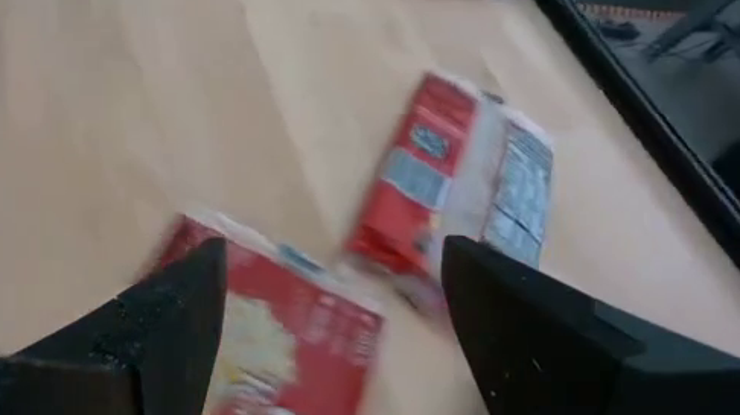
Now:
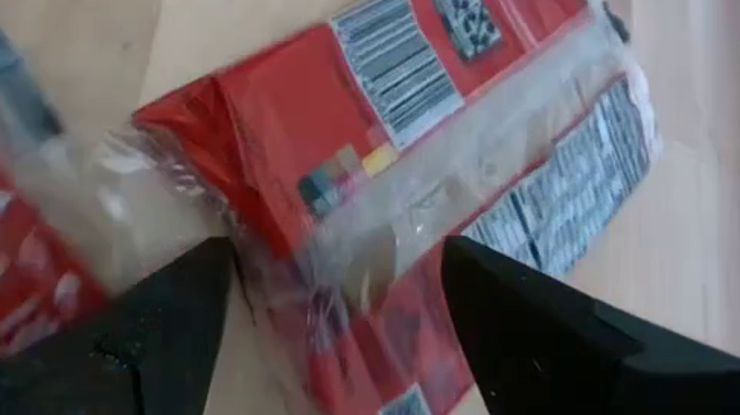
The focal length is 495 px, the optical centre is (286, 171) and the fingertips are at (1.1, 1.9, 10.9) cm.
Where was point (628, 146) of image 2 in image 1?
[532, 152]
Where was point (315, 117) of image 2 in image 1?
[405, 217]
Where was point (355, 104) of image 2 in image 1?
[412, 204]
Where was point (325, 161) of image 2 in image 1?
[416, 232]
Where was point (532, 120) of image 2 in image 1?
[483, 169]
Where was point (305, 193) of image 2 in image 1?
[416, 247]
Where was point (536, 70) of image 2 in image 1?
[472, 146]
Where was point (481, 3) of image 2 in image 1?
[432, 132]
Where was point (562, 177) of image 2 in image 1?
[512, 185]
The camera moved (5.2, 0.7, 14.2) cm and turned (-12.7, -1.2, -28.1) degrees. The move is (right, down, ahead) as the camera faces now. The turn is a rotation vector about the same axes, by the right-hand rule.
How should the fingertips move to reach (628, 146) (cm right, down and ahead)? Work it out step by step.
Same point in image 1: (532, 152)
Lens distortion: small
Corrected for the turn = (532, 152) rotated by (12.7, 1.2, 28.1) degrees = (552, 168)
Parallax in x = 552 - 628 = -76 px
Pixels from centre = 552 - 286 = 266 px
Depth = (focal length × move right - pixels from centre × move ahead) / parallax = (495 × 5.2 - 266 × 14.2) / (-76) = (2574 - 3777.2) / (-76) = -1203.2 / (-76) = 15.8 cm
Right of the camera = (x - centre x) × depth / focal length = (628 - 286) × 15.8 / 495 = 10.9 cm
Down from the camera = (y - centre y) × depth / focal length = (146 - 171) × 15.8 / 495 = -0.8 cm
Offset = (right, down, depth) - fingertips = (10.9, -0.8, 15.8) - (1.1, 1.9, 10.9) = (9.8, -2.7, 4.9) cm
Between the fingers? no
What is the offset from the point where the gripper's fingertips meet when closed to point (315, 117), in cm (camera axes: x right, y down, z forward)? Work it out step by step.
Same point in image 1: (405, 217)
Lens distortion: small
Corrected for the turn = (405, 217) rotated by (12.7, 1.2, 28.1) degrees = (405, 164)
Parallax in x = 405 - 315 = 90 px
Pixels from centre = 405 - 286 = 119 px
Depth = (focal length × move right - pixels from centre × move ahead) / parallax = (495 × 5.2 - 119 × 14.2) / 90 = (2574 - 1689.8) / 90 = 884.2 / 90 = 9.8 cm
Right of the camera = (x - centre x) × depth / focal length = (315 - 286) × 9.8 / 495 = 0.6 cm
Down from the camera = (y - centre y) × depth / focal length = (117 - 171) × 9.8 / 495 = -1.1 cm
Offset = (right, down, depth) - fingertips = (0.6, -1.1, 9.8) - (1.1, 1.9, 10.9) = (-0.5, -3.0, -1.1) cm
Between the fingers? no
